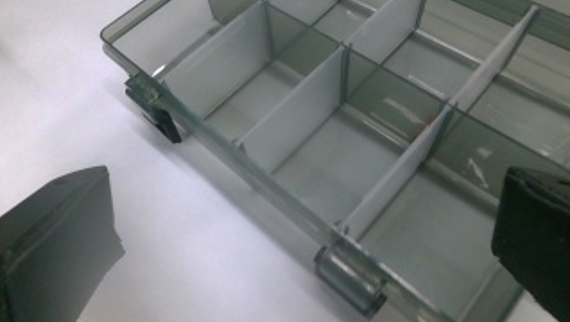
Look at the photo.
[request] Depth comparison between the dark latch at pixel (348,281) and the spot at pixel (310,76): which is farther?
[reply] The spot at pixel (310,76) is the farther one.
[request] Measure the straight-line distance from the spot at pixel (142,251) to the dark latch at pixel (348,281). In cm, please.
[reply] About 9.4 centimetres apart.
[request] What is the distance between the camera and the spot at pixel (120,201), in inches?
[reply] Maybe 7.2 inches.
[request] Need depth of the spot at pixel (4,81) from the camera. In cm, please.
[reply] It's roughly 23.0 centimetres from the lens.
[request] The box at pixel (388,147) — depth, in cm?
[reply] I'd say 18.4 centimetres.
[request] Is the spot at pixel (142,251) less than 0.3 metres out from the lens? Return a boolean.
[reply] True
